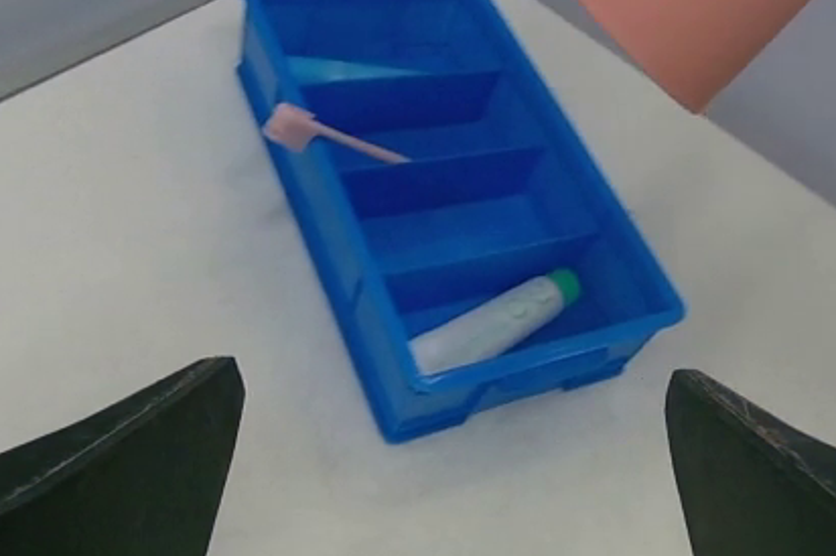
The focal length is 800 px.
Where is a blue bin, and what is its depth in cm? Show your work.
Position in the image: (465, 212)
Edges: (301, 228), (567, 121)
Apparent size = sqrt((567 - 301)**2 + (228 - 121)**2) = 287 px
Real size ~ 20.5 cm
Distance from the camera = focal length * real size / apparent size = 800 * 20.5 / 287 = 57.1 cm
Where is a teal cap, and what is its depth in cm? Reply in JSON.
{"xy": [569, 283], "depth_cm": 56.3}
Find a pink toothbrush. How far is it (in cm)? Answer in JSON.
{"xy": [289, 124], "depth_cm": 47.5}
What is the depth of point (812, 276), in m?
0.705
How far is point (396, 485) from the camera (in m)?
0.478
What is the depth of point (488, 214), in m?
0.618
